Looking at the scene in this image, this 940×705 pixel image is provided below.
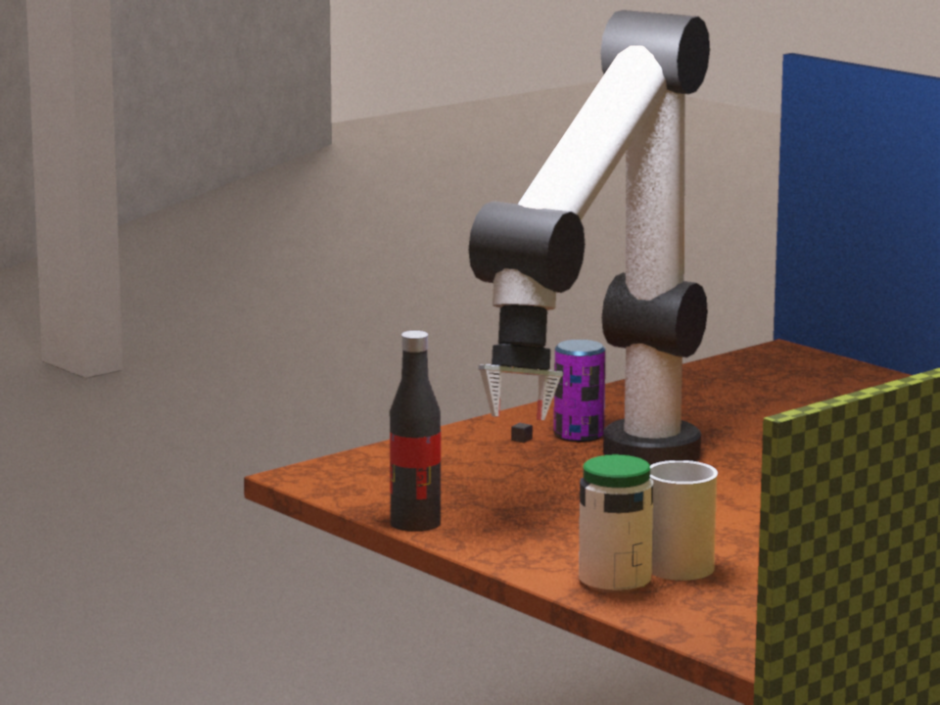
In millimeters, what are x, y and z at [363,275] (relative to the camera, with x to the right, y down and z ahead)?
(-270, -195, 6741)

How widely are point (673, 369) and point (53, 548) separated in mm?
1822

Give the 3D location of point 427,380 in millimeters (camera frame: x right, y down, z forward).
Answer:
(-49, 32, 3071)

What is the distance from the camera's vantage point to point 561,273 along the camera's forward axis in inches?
119.21

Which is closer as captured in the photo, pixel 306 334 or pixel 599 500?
pixel 599 500

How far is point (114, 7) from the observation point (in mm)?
7123

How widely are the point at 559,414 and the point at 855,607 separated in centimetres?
79.3

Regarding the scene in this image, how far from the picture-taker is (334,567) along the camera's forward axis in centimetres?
470.6

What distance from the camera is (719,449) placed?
3398 mm

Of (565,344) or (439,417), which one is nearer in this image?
(439,417)

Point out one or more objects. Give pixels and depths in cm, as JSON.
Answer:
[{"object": "jar", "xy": [615, 524], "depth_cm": 287.9}, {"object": "cube", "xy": [521, 433], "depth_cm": 342.0}]

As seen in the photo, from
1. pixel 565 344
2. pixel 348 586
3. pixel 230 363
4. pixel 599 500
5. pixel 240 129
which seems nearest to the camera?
pixel 599 500

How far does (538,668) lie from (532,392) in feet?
5.075

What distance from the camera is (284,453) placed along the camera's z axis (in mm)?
5332

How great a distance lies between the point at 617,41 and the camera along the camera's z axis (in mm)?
3194

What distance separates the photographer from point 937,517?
2767 mm

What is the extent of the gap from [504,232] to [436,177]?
192.36 inches

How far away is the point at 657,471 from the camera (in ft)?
9.777
